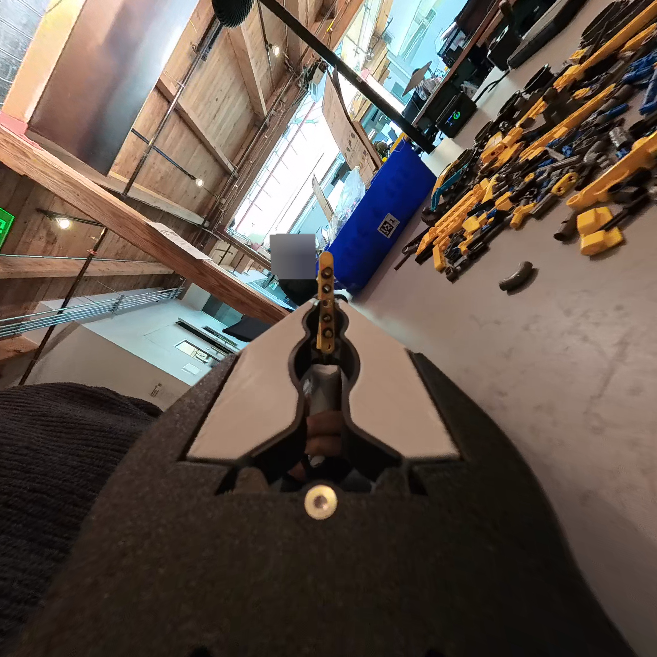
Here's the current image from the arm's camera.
<question>I'd like the distance from the camera to the desk at (498,355). No need to be exact.</question>
<answer>16 centimeters</answer>
<question>For this image, determine the depth of the surface at (227,58). No need to be exact.</question>
<answer>382 centimeters</answer>
<question>What's the depth to the surface at (244,443)? No need to be exact.</question>
<answer>7 centimeters</answer>
